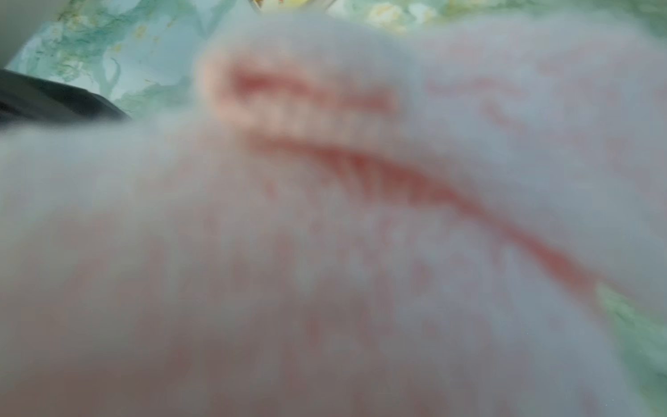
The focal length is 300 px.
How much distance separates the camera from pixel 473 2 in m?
0.159

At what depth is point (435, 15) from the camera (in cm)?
16.5

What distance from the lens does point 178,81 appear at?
0.231 metres

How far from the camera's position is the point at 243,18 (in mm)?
214

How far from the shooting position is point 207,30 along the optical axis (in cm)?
22.6

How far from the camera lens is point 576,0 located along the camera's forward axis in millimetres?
142

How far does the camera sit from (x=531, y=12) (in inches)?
5.85

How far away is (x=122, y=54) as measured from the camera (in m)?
0.259
